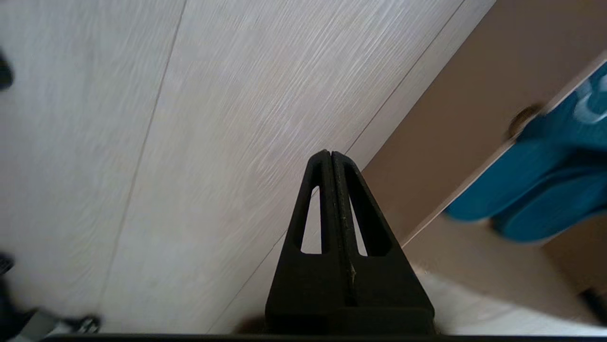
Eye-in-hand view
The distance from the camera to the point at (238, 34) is 276 mm.
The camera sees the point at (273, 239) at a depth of 437 mm.
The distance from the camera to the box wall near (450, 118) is 257 mm.
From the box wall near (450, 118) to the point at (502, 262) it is 207 mm.
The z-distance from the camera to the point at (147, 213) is 407 mm.
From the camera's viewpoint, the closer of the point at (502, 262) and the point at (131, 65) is the point at (131, 65).
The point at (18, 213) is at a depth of 410 mm.
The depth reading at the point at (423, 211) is 240 mm.
